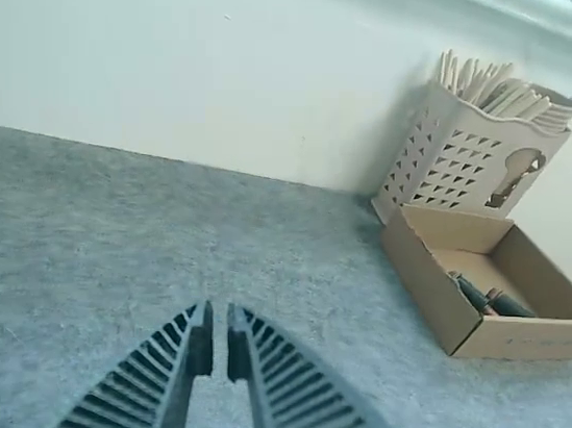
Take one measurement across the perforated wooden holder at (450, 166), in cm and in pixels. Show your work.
True span ≈ 14.0 cm
Edge pixels: (405, 140), (520, 197)
Span in the image = √((520 - 405)² + (197 - 140)²) = 128 px
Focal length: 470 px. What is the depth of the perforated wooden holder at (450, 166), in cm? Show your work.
Distance = focal length · true span / span in the image = 470 · 14.0 / 128 = 51.4 cm
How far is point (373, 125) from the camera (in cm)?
52.9
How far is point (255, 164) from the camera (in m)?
0.535
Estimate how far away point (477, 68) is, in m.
0.491
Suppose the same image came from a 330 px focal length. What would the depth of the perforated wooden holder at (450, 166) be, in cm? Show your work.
Distance = focal length · true span / span in the image = 330 · 14.0 / 128 = 36.1 cm
